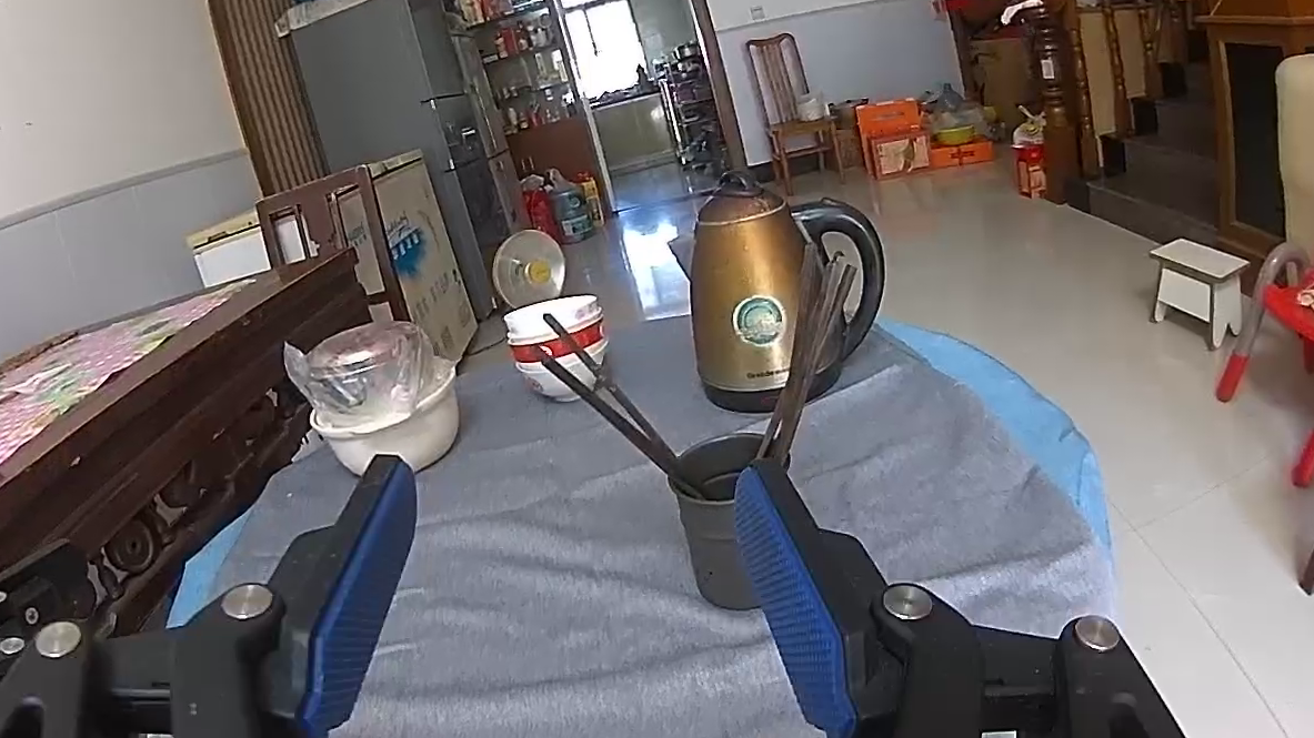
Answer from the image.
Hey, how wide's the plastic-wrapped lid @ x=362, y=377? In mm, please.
158 millimetres.
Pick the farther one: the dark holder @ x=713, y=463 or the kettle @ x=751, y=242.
The kettle.
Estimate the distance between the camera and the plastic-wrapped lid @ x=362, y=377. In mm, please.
708 millimetres.
